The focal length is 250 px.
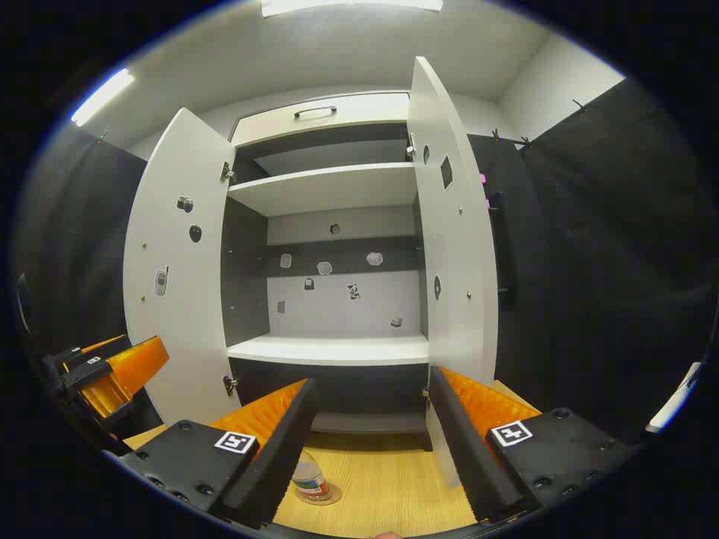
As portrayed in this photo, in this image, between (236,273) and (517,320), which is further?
(517,320)

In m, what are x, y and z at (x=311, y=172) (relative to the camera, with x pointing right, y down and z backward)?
(-0.110, -0.254, -0.502)

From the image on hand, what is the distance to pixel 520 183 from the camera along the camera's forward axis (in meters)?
0.865

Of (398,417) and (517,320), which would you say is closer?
(398,417)

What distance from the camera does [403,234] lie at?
744 millimetres

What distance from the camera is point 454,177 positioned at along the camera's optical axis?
0.853 ft

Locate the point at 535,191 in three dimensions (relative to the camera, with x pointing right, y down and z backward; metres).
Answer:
(0.834, -0.431, -0.849)

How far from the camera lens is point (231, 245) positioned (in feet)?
1.850

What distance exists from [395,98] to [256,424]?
0.743m

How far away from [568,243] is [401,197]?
30.00 inches

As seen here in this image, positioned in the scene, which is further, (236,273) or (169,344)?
(236,273)

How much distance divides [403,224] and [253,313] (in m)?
0.566

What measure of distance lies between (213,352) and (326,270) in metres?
0.442

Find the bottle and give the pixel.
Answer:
[310, 480]

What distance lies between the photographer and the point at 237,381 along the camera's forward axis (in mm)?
507

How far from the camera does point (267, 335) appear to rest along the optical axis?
2.310ft

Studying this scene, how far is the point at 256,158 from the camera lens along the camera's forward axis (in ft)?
1.983

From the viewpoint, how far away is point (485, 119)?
128.0 cm
